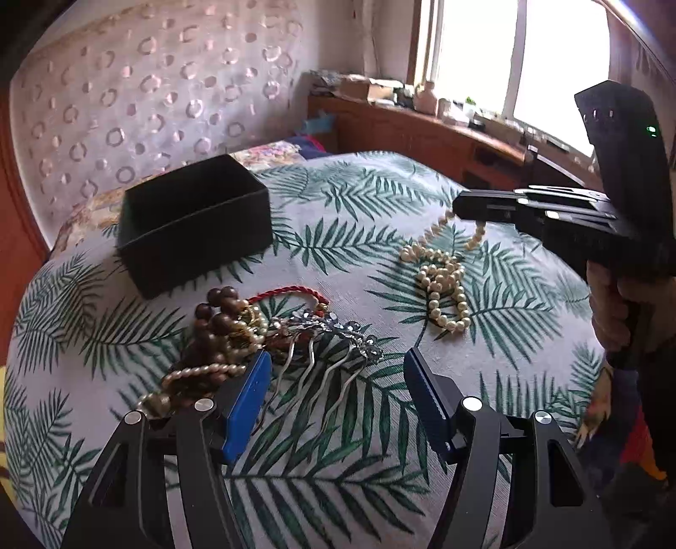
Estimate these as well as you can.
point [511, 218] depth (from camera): 12.7 centimetres
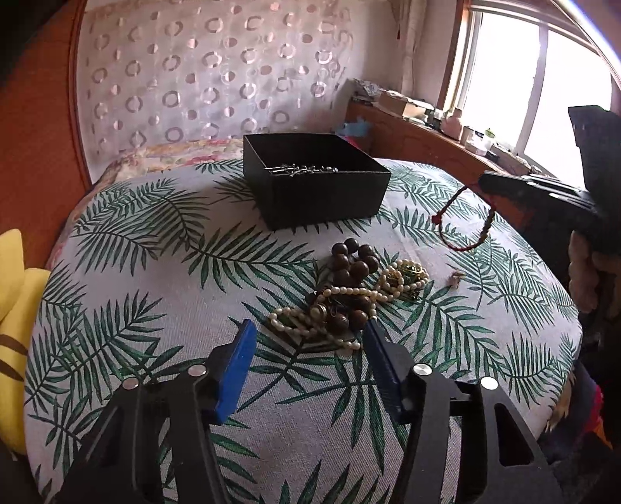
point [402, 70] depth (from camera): 148.1 centimetres
